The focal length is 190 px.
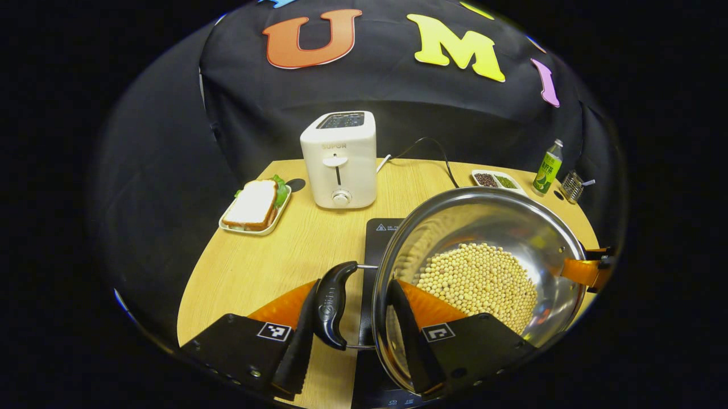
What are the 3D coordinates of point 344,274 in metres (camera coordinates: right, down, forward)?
(-0.014, 0.060, 0.134)

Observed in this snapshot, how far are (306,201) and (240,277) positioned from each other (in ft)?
0.68

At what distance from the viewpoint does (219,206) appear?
504 millimetres

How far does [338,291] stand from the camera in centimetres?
11.8

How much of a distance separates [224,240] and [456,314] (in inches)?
14.44

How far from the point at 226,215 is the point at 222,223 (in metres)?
0.02

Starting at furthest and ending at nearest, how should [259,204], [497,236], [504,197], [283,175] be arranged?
[283,175]
[259,204]
[497,236]
[504,197]

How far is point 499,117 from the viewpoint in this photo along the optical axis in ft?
1.33

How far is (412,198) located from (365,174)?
0.12 metres

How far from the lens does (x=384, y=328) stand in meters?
0.09

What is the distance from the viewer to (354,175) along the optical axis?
0.28 metres

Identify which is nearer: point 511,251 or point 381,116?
point 511,251

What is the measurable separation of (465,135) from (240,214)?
25.32 inches

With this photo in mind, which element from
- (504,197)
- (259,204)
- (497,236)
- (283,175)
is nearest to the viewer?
(504,197)

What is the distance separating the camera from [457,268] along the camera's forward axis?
0.18 m

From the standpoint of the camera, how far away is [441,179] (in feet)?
1.33

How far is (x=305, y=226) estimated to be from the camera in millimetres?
298

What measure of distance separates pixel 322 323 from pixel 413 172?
1.348 feet

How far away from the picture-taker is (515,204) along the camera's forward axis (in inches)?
6.55

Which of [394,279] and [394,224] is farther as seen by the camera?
[394,224]

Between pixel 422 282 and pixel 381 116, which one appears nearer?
pixel 422 282

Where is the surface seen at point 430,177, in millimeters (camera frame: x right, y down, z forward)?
(166, -82, 413)

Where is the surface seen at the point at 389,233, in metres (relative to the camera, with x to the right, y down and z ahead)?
(0.035, 0.039, 0.230)
